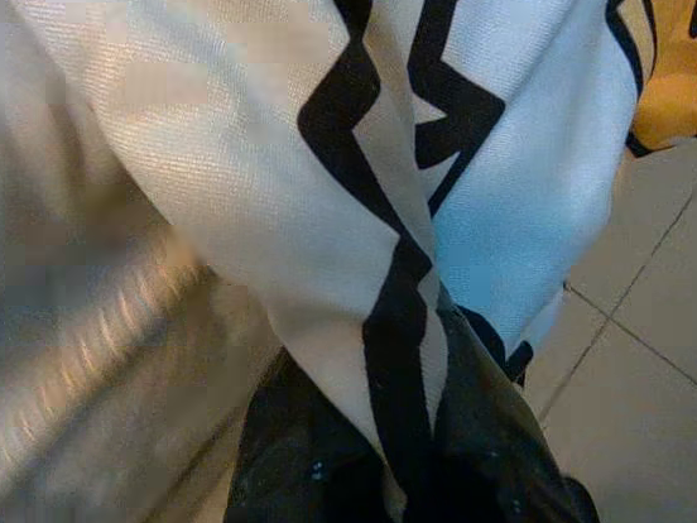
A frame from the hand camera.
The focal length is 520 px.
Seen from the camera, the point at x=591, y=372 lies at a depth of 0.595 m.
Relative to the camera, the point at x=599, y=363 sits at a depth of 0.598 m.
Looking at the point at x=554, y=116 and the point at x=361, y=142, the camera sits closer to the point at x=361, y=142.
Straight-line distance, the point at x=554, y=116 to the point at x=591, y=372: 0.573 m.
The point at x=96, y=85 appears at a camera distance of 0.057 m.
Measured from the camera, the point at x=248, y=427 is 0.065 m away.
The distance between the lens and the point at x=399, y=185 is 0.067 m.
